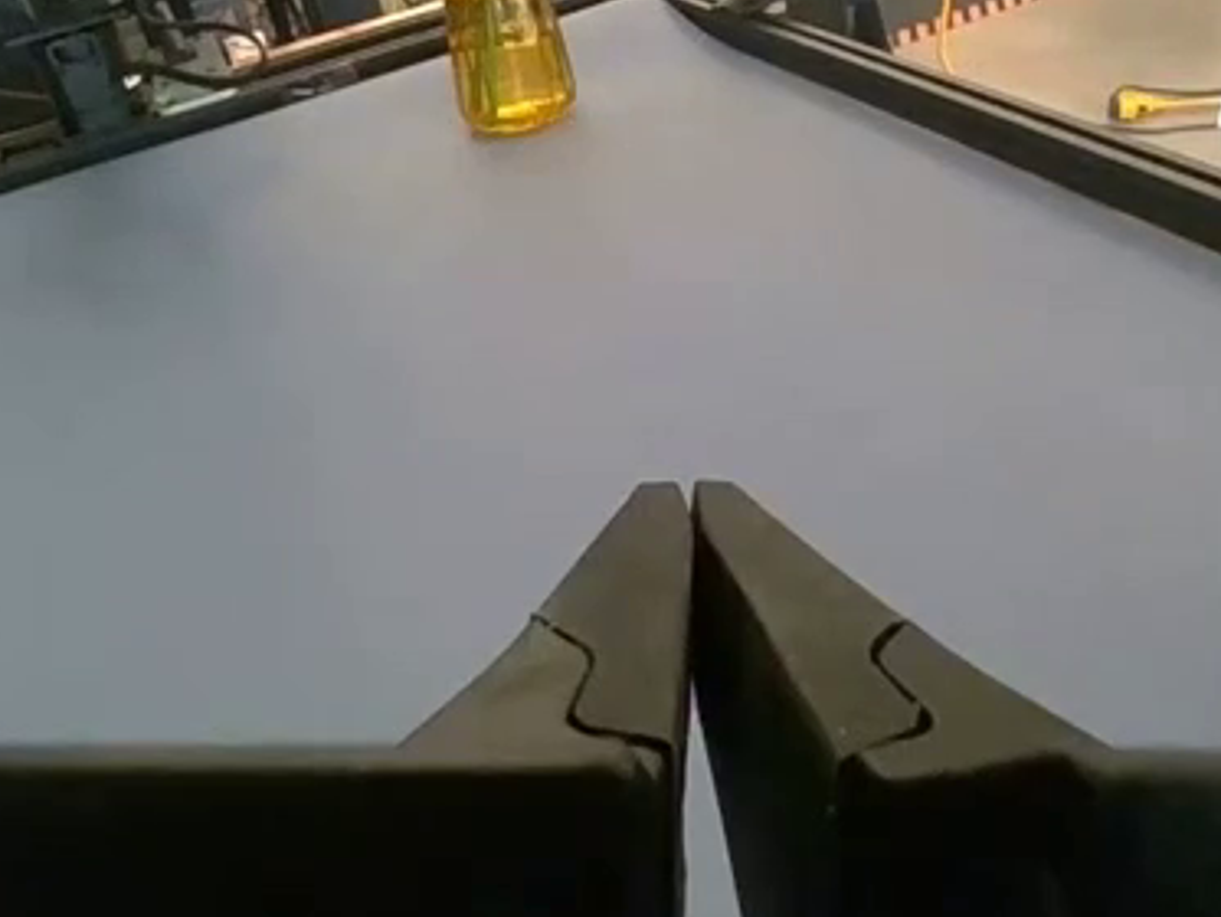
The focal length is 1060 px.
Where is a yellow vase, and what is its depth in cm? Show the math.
Position in the image: (515, 80)
Edge pixels: (449, 35), (554, 14)
Size in pixels = √((554 − 449)² + (35 − 14)²) = 107 px
Physical size ≈ 5.8 cm
Depth = focal length × physical size ÷ size in pixels = 1060 × 5.8 ÷ 107 = 57.5 cm
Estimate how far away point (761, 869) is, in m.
0.076
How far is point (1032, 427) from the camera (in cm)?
30.8
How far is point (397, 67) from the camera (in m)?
0.736
